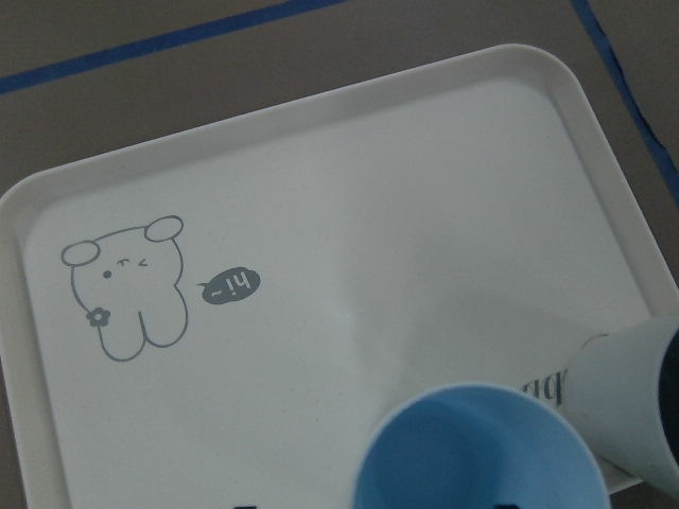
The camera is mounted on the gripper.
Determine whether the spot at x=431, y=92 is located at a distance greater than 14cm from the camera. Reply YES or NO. YES
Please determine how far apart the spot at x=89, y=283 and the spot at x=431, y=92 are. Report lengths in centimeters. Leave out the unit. 20.1
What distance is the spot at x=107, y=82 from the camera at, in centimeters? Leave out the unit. 26.5
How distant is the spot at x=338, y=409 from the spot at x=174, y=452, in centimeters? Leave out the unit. 7.6
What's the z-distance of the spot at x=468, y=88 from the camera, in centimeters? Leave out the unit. 26.9
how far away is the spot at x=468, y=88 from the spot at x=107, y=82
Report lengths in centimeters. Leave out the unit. 19.5
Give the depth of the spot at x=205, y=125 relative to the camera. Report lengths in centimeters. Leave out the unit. 25.1
